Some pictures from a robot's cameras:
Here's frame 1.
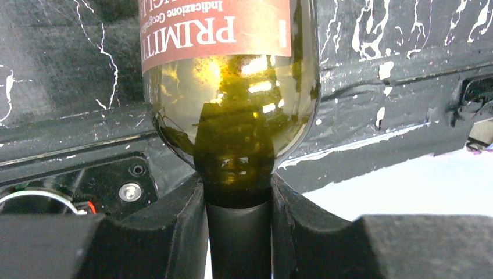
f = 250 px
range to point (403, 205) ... 16.2 inches
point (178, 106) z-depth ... 3.6 inches
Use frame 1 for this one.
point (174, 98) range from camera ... 3.6 inches
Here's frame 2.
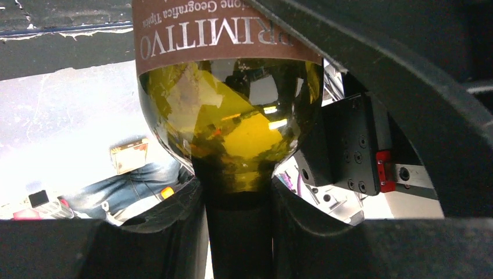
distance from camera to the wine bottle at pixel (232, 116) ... 3.1 inches
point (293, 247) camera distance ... 2.7 inches
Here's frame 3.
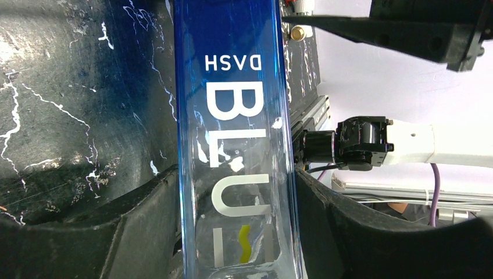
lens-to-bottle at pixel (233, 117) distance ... 4.9 inches
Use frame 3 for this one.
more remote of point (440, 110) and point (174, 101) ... point (440, 110)
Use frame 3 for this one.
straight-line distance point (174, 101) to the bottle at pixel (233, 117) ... 3.8 inches
